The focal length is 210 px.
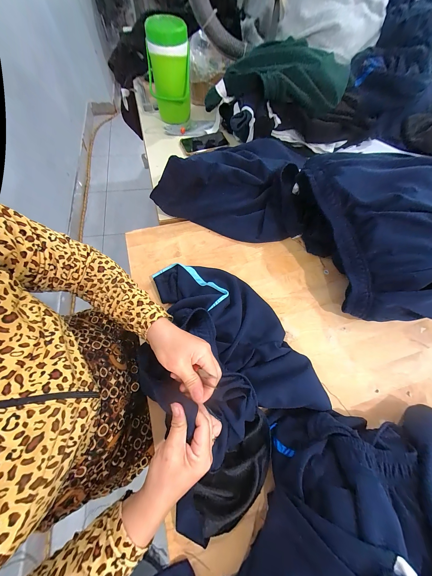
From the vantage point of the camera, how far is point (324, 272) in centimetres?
49.9

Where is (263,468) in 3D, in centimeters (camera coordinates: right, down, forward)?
(7.2, 27.2, 31.2)

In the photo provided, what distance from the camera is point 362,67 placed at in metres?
0.792

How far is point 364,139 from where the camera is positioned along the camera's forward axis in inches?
27.80

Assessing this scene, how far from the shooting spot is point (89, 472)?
11.86 inches

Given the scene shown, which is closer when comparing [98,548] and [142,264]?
[98,548]

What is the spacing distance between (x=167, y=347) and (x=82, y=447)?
19.6 centimetres

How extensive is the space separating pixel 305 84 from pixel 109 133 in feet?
5.655

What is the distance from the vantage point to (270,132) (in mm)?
645

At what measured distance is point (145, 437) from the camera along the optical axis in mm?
364

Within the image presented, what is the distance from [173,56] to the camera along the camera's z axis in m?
0.546

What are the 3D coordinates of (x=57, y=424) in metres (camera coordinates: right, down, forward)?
(-0.163, 0.140, 0.213)

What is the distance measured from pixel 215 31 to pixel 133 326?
0.798m

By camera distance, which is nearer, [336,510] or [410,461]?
[336,510]

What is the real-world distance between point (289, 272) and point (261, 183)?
23.3 cm

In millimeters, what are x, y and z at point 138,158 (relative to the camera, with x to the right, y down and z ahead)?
(-582, -974, 1563)

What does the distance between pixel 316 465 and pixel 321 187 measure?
47.0 cm

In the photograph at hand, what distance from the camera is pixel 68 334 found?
0.934 feet

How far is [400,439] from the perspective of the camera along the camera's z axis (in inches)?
12.56

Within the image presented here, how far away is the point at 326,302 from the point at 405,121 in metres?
0.781

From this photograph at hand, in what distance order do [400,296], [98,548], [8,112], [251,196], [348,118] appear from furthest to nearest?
[8,112] > [348,118] > [251,196] > [400,296] > [98,548]

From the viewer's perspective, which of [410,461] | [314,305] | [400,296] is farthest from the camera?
[314,305]
